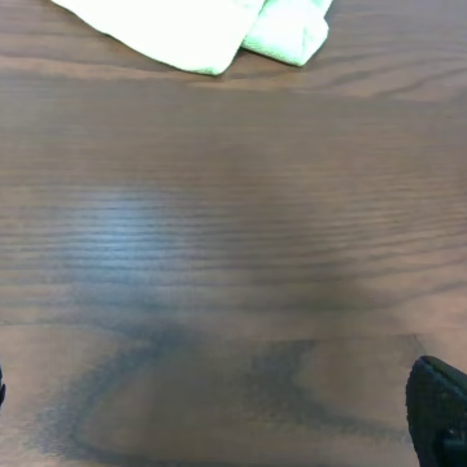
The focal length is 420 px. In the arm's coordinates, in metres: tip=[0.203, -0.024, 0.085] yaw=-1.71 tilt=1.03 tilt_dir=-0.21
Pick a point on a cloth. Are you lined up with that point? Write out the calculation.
Cloth: at (190, 33)
Going straight down, the gripper lands at: (175, 443)
Offset right in the image ≈ -0.002 m
Offset up in the image ≈ 0.258 m
Image right, in the arm's axes = (cos(yaw), sin(yaw)) = (cos(-1.71), sin(-1.71)) = (-0.139, -0.990)
Image up, in the arm's axes = (-sin(yaw), cos(yaw)) = (0.990, -0.139)
Move = offset right · image right + offset up · image up = -0.002 · (-0.139, -0.990) + 0.258 · (0.990, -0.139) = (0.256, -0.034) m
Target = tip + move = (0.203, -0.024) + (0.256, -0.034) = (0.459, -0.058) m
Distance to move = √(0.256² + (-0.034)²) = 0.258 m
Lined up (within 0.02 m)? 0.258 ≥ 0.02, so no
